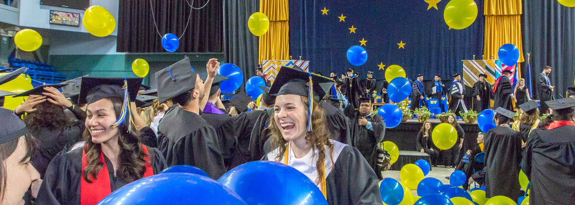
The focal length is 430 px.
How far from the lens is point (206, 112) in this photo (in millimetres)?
3322

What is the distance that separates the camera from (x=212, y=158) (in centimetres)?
264

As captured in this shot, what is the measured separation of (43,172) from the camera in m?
2.75

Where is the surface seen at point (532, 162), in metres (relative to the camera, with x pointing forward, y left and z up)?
(3.91, -2.27, -0.56)

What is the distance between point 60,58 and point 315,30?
32.2 feet

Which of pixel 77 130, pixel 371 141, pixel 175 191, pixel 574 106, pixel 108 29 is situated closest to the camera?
pixel 175 191

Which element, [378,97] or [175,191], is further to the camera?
[378,97]

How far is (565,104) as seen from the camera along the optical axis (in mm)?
3520

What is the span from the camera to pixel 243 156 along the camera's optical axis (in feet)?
11.5

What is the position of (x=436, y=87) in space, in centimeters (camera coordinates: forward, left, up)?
(1216, -430, 44)

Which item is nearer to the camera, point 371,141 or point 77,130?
point 77,130

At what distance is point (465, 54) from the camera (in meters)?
12.9

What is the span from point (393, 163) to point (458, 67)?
6.50m

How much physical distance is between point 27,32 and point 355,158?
8387mm

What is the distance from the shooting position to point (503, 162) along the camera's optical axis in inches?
181

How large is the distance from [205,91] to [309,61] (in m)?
11.1

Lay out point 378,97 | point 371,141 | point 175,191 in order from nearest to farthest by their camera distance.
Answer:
1. point 175,191
2. point 371,141
3. point 378,97

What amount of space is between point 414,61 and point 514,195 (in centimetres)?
905

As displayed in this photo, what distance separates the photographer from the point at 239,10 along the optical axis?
14.4 m

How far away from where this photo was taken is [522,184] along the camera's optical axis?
16.1ft

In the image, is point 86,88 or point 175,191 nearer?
point 175,191

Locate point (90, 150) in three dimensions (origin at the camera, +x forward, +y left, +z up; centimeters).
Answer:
(189, 85, -20)

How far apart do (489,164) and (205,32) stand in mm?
11672
